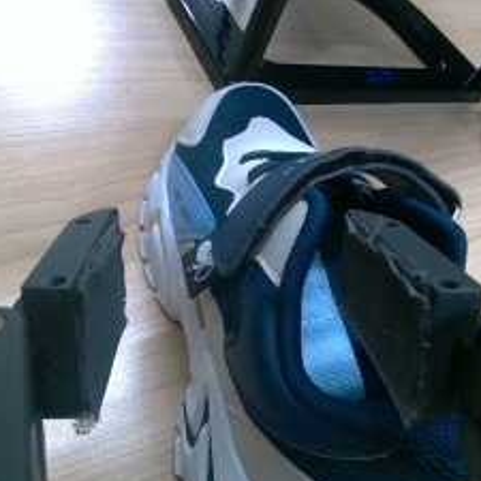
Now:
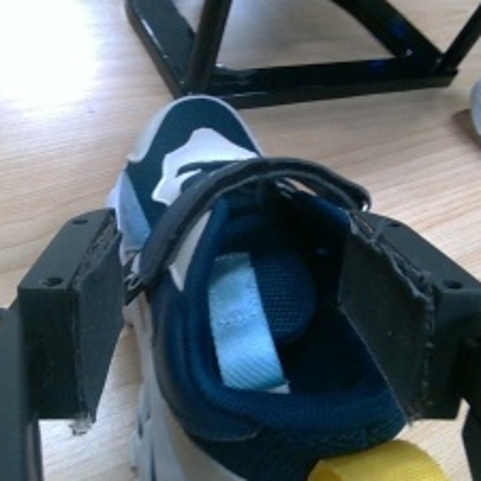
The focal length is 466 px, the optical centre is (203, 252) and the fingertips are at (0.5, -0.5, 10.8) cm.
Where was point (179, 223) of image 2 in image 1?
[270, 210]
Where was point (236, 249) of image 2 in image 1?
[322, 244]
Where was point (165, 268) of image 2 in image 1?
[251, 259]
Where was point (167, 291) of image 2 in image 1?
[255, 285]
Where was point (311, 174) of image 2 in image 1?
[406, 170]
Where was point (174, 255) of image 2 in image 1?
[261, 245]
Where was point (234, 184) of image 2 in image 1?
[329, 174]
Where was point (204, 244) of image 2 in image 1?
[307, 235]
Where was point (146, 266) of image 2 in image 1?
[226, 255]
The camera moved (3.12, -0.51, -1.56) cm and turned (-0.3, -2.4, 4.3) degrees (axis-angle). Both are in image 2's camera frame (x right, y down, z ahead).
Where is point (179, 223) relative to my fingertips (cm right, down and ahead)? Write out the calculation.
Same point in image 1: (270, 210)
Lens distortion: small
With the camera's turn undone = (270, 210) rotated by (0.3, 2.4, -4.3) degrees = (287, 202)
Parallax in x = 287 - 179 = 108 px
Pixels from centre = 287 - 203 = 84 px
Depth = (focal length * move right - pixels from centre * move ahead) / parallax = (466 * 3.12 - 84 * (-1.56)) / 108 = (1453.92 - (-131.04)) / 108 = 1584.96 / 108 = 14.7 cm
Right of the camera = (x - centre x) * depth / focal length = (179 - 203) * 14.7 / 466 = -0.8 cm
Down from the camera = (y - centre y) * depth / focal length = (223 - 252) * 14.7 / 466 = -0.9 cm
Offset = (right, down, depth) - fingertips = (-0.8, -0.9, 14.7) - (0.5, -0.5, 10.8) = (-1.3, -0.4, 3.9) cm
Between the fingers? no
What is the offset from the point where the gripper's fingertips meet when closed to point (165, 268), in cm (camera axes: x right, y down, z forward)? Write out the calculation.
Same point in image 1: (251, 259)
Lens distortion: small
With the camera's turn undone = (251, 259) rotated by (0.3, 2.4, -4.3) degrees = (271, 252)
Parallax in x = 271 - 165 = 106 px
Pixels from centre = 271 - 203 = 68 px
Depth = (focal length * move right - pixels from centre * move ahead) / parallax = (466 * 3.12 - 68 * (-1.56)) / 106 = (1453.92 - (-106.08)) / 106 = 1560 / 106 = 14.7 cm
Right of the camera = (x - centre x) * depth / focal length = (165 - 203) * 14.7 / 466 = -1.2 cm
Down from the camera = (y - centre y) * depth / focal length = (268 - 252) * 14.7 / 466 = 0.5 cm
Offset = (right, down, depth) - fingertips = (-1.2, 0.5, 14.7) - (0.5, -0.5, 10.8) = (-1.7, 1.0, 3.9) cm
Between the fingers? no
